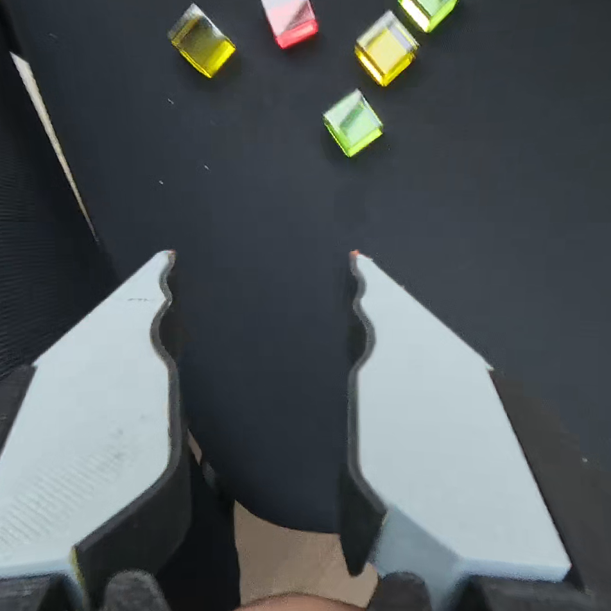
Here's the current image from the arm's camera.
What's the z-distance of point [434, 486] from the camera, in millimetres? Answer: 74 millimetres, roughly.
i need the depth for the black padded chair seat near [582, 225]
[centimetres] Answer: 31.1 centimetres or so.
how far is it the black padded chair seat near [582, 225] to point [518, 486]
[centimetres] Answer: The distance is about 27.8 centimetres.
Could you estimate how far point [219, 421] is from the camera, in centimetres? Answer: I'd estimate 35.0 centimetres.
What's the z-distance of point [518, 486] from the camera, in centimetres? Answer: It's about 7.5 centimetres away.
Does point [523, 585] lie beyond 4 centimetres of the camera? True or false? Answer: true
